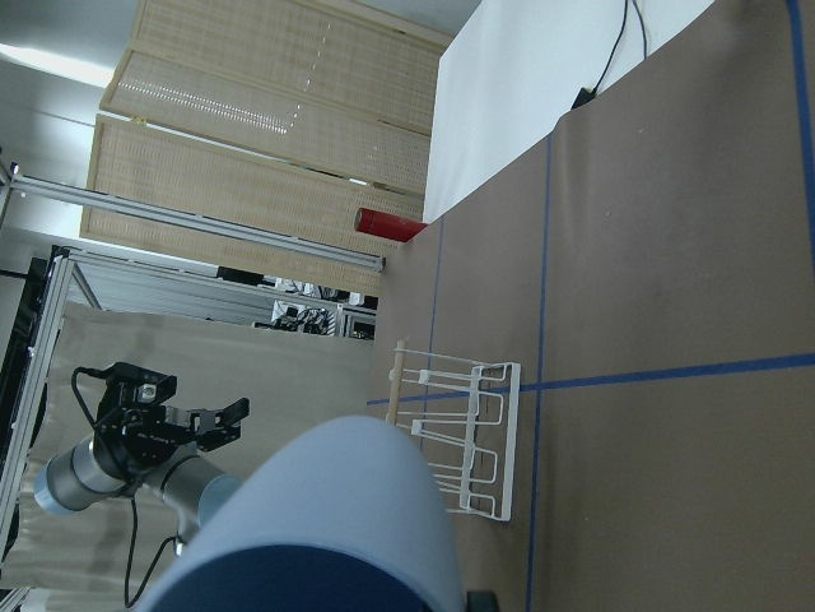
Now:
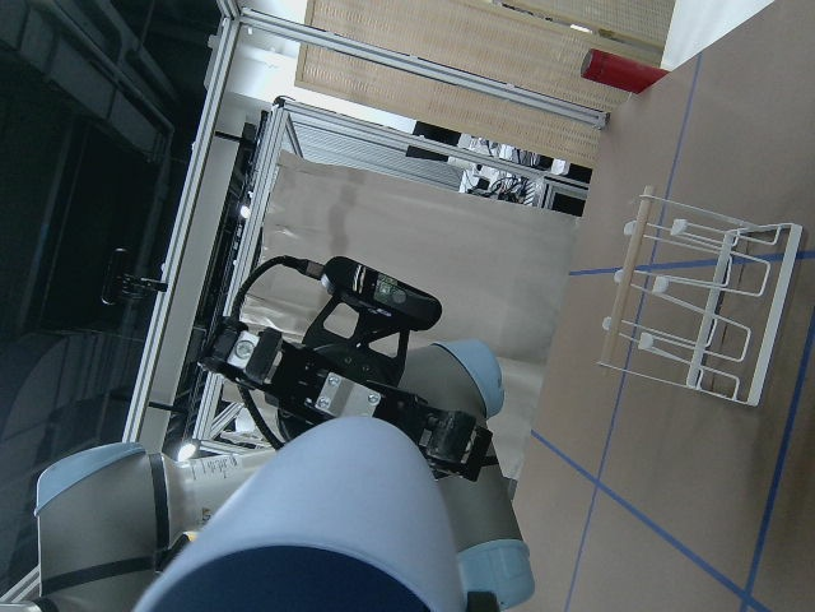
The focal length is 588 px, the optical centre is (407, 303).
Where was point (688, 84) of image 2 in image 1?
[437, 242]
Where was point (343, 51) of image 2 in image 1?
[126, 212]
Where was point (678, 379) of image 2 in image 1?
[454, 505]
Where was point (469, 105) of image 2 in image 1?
[264, 249]
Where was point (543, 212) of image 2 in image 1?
[344, 341]
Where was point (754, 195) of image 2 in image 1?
[488, 338]
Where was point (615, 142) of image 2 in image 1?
[391, 283]
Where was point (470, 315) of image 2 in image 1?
hidden
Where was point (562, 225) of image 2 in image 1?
[362, 351]
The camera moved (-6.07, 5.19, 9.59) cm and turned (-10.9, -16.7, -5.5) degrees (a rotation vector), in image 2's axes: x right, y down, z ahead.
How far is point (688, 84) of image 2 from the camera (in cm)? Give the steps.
In image 1: (437, 242)
Lens distortion: small
Without the rotation = (437, 242) rotated by (10.9, 16.7, 5.5) degrees = (634, 129)
Shift in x = 634 - 688 = -54 px
Pixels from centre = 634 - 407 = 227 px
Depth = (focal length · move right - pixels from centre · move ahead) / shift = (588 · (-6.07) - 227 · 9.59) / (-54) = (-3569.16 - 2176.93) / (-54) = -5746.09 / (-54) = 106.4 cm
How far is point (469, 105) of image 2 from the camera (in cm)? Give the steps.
In image 1: (264, 249)
Lens distortion: small
Without the rotation = (264, 249) rotated by (10.9, 16.7, 5.5) degrees = (448, 130)
Shift in y = 130 - 105 = 25 px
Pixels from centre = 130 - 303 = -173 px
Depth = (focal length · move down - pixels from centre · move ahead) / shift = (588 · 5.19 - (-173) · 9.59) / 25 = (3051.72 - (-1659.07)) / 25 = 4710.79 / 25 = 188.4 cm
